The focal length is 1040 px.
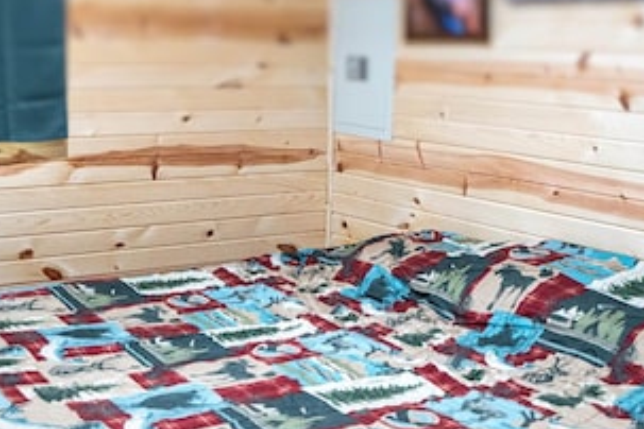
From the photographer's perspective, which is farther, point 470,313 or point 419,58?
point 419,58

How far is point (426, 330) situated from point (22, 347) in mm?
833

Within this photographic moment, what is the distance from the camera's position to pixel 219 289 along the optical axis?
8.32 ft

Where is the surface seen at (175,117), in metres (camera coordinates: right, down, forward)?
(-0.39, -0.26, 2.75)

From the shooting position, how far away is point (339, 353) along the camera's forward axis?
6.86 feet

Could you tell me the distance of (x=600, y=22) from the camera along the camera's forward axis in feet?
7.16

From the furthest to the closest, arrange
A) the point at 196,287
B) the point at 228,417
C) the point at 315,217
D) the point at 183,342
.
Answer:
the point at 315,217 → the point at 196,287 → the point at 183,342 → the point at 228,417

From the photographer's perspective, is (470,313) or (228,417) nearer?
(228,417)

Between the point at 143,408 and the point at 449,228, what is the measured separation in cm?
118

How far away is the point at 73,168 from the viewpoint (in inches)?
104

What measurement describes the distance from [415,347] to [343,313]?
10.3 inches

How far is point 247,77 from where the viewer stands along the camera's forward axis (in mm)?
2765

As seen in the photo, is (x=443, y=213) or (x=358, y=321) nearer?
(x=358, y=321)

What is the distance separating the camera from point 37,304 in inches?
93.6

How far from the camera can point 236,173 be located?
9.53 feet

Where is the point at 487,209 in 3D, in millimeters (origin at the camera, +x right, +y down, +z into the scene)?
(420, -14, 2619)

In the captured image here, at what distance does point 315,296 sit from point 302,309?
0.11 meters

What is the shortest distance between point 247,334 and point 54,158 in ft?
2.48

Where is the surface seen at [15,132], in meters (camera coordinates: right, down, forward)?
(-0.71, -0.19, 2.43)

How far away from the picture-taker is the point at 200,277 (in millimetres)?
2633

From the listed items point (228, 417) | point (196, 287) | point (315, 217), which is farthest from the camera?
point (315, 217)

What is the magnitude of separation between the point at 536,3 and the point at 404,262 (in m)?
0.68

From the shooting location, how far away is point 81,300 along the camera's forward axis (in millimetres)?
2424
